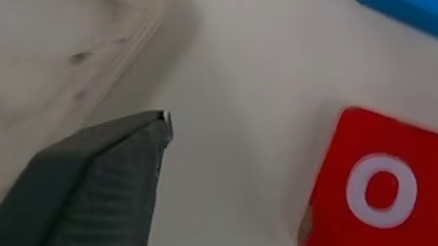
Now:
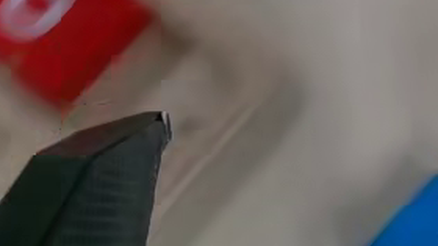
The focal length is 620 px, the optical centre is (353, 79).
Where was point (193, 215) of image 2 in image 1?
hidden
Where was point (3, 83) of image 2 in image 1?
out of view
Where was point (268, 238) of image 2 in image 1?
[187, 145]
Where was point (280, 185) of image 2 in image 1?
[189, 96]
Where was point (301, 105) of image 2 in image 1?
[195, 23]
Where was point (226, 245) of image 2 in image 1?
hidden
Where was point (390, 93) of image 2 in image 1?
out of view
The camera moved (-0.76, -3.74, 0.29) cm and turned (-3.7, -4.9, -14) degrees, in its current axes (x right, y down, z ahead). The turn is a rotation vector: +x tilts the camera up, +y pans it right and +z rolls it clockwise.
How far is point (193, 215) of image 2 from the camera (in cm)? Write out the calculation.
Match in image 1: hidden, so can't triangulate
Depth ~ 13.7 cm
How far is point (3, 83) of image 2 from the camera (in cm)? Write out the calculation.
Match in image 1: out of view, so can't triangulate
Depth ~ 14.6 cm
